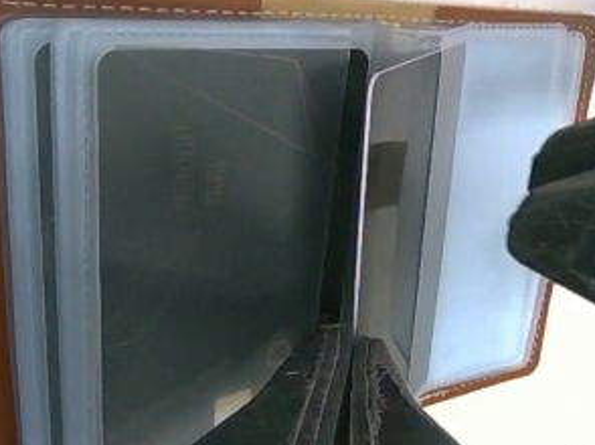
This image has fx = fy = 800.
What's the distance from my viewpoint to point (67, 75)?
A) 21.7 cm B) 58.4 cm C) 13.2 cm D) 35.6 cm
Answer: C
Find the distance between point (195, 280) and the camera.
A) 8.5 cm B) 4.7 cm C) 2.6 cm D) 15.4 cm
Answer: D
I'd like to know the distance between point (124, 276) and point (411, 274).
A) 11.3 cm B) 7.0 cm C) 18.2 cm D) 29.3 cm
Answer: B
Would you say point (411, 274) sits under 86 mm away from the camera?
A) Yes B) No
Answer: B
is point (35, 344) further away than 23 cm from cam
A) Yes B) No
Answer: B
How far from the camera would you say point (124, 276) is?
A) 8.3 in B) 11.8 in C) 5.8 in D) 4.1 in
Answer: C
